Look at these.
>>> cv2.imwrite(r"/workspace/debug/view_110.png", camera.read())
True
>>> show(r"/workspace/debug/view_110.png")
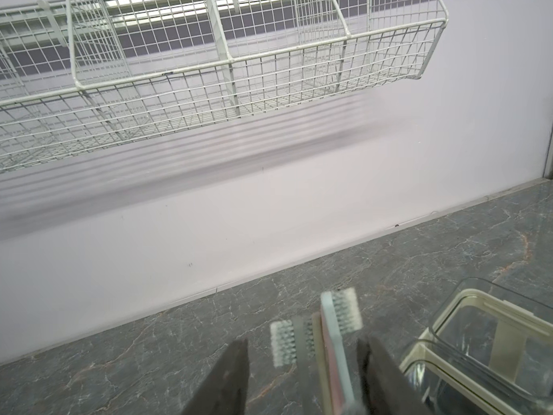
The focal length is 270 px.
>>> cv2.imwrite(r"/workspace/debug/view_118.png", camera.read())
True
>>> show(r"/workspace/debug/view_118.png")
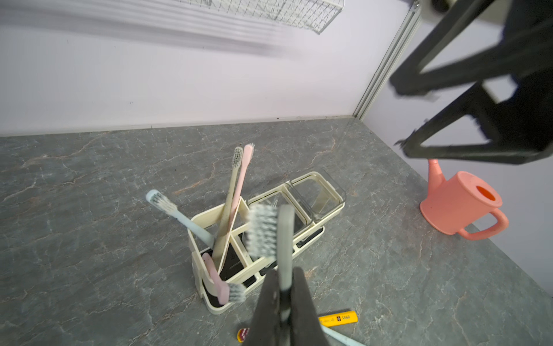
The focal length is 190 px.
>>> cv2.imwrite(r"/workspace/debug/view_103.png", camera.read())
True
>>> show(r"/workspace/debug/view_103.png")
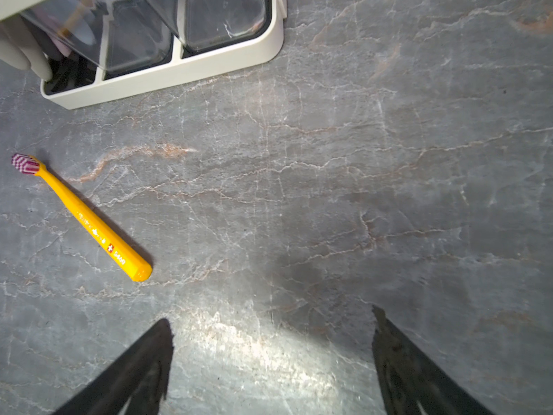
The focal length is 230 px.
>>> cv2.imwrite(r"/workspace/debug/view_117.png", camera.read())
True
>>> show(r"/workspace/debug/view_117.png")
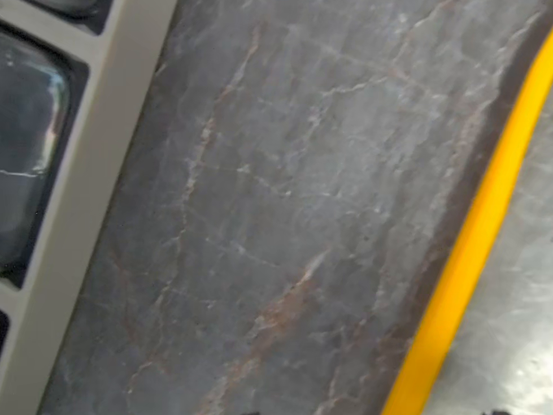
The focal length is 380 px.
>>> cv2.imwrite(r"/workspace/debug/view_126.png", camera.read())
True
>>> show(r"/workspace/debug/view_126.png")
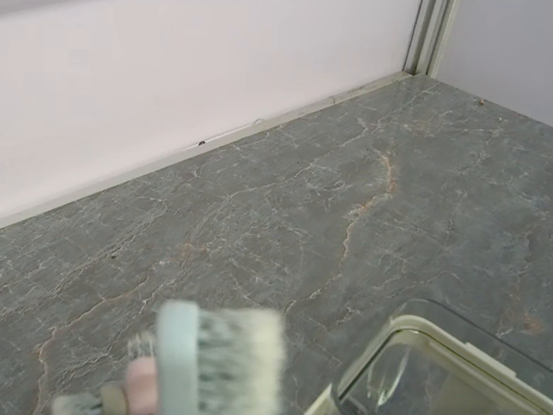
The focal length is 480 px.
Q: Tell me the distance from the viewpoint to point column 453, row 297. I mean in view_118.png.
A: 36.7 centimeters
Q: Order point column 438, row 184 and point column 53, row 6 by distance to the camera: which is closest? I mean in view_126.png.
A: point column 53, row 6
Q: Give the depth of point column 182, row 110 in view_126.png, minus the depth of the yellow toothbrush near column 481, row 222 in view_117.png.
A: 41.7 centimeters
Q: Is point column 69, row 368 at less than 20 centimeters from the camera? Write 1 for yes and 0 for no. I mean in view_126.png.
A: 0
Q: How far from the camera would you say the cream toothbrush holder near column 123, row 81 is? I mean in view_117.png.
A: 13.4 centimeters
